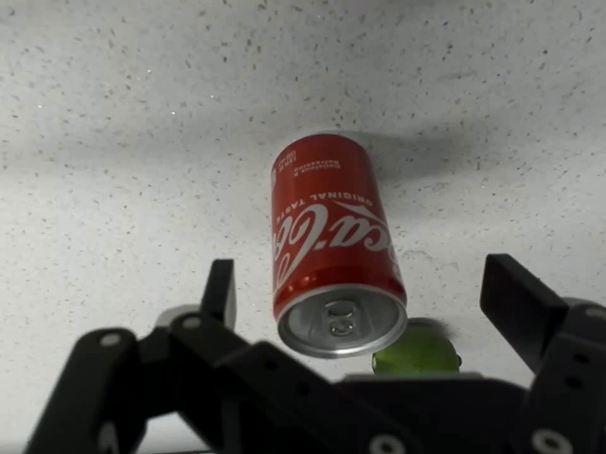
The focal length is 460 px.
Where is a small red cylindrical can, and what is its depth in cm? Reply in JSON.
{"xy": [339, 291], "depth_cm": 18.4}
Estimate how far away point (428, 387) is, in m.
0.094
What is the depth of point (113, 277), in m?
0.329
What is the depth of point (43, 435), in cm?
8.2
